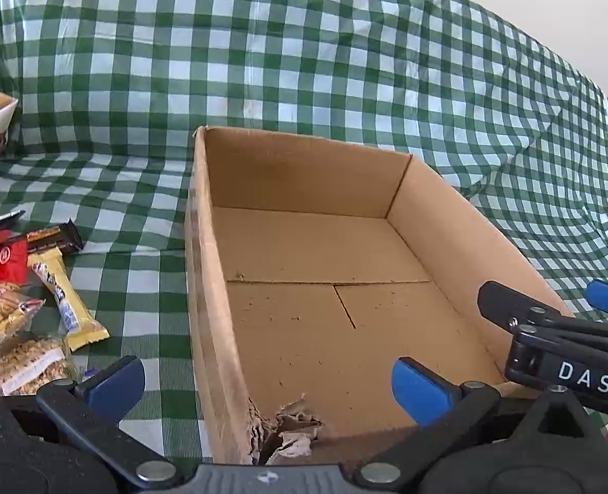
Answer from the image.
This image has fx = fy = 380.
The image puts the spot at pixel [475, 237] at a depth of 36.8 centimeters.
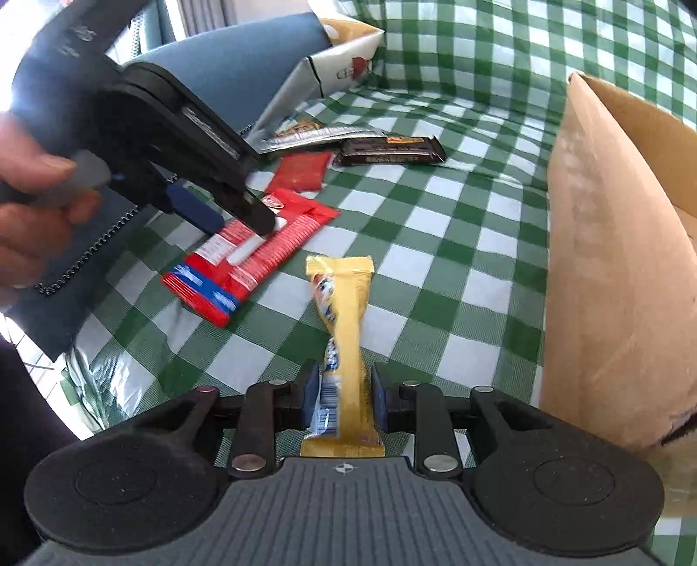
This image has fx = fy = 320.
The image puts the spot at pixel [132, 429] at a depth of 6.0 centimeters.
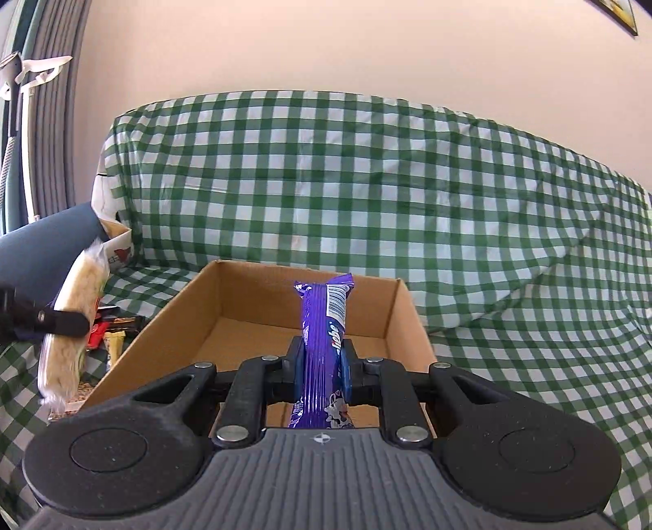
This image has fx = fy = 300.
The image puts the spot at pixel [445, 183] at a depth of 60.9 centimeters.
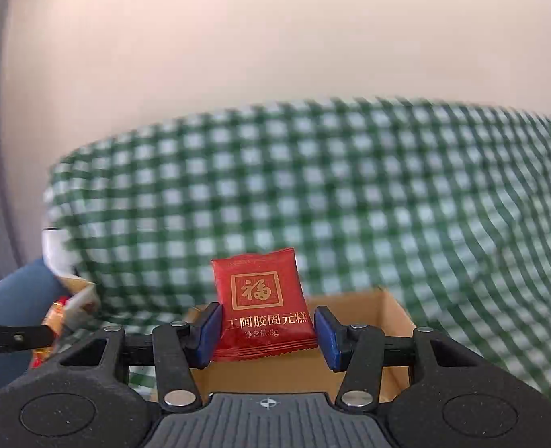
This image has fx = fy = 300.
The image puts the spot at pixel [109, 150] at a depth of 60.3 centimeters.
